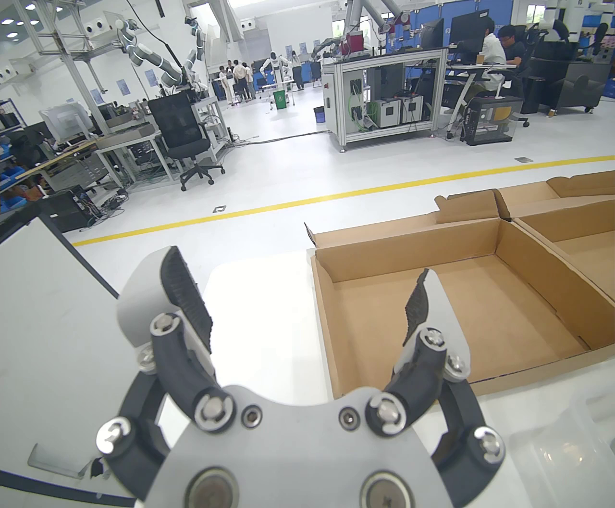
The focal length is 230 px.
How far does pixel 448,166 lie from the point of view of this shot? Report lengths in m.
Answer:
2.2m
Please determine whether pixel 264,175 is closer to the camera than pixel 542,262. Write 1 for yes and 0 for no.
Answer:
0
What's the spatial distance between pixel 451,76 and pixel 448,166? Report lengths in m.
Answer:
1.3m
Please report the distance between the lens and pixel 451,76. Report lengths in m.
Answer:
2.5m
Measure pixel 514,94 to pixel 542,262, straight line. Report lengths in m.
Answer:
3.9m
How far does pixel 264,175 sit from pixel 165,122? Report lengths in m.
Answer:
1.4m
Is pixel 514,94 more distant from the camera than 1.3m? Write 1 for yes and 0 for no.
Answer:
1
